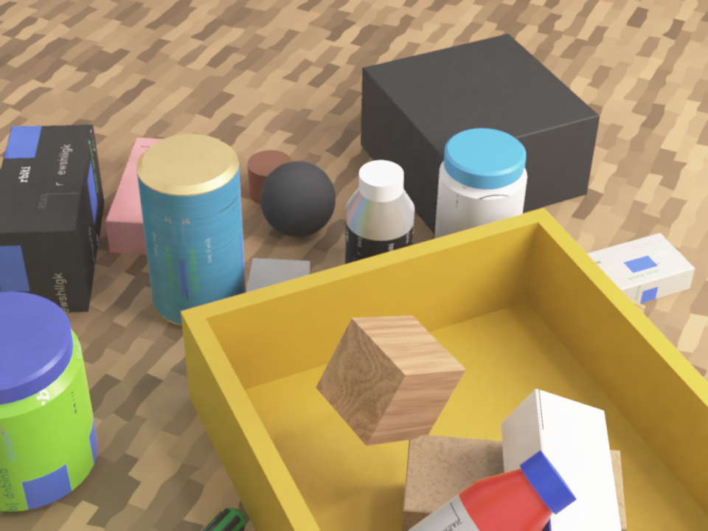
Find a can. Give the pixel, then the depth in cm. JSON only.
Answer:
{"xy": [191, 223], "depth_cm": 79.2}

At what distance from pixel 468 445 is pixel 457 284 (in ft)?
0.504

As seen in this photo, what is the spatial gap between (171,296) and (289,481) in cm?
22.2

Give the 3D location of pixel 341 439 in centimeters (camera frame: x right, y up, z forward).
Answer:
(-0.8, -11.0, 77.5)

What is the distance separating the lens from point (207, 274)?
2.700ft

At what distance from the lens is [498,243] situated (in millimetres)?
827

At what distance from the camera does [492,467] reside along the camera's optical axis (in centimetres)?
69.8

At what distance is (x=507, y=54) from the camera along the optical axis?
0.998 metres

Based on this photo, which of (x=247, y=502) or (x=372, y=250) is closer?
(x=247, y=502)

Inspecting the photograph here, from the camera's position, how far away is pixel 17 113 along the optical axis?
1.057 metres

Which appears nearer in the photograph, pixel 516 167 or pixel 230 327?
pixel 230 327

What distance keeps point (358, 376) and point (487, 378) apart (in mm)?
155

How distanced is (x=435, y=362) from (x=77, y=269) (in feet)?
0.924

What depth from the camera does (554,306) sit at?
33.09 inches

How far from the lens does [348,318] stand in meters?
0.809

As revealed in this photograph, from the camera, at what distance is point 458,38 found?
116.5 centimetres

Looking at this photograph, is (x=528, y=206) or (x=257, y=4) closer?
(x=528, y=206)

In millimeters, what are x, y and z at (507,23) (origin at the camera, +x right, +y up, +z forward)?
(147, 233, 1189)
